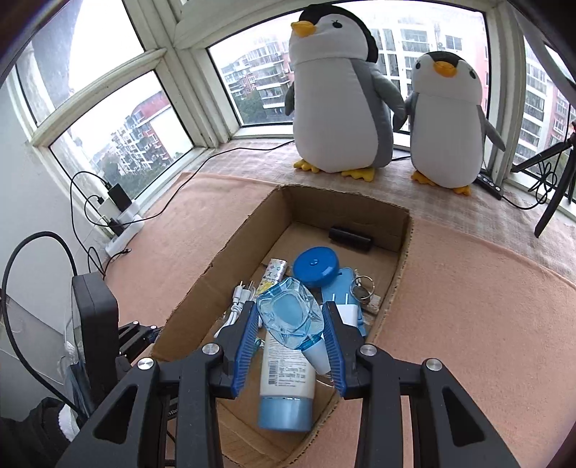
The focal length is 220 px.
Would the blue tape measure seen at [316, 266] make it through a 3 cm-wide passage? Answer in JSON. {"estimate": false}
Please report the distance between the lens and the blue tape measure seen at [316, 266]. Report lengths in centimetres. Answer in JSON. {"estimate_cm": 23.1}
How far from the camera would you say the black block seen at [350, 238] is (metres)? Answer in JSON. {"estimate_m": 0.250}
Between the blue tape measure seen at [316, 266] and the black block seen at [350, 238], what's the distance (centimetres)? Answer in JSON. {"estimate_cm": 5.6}
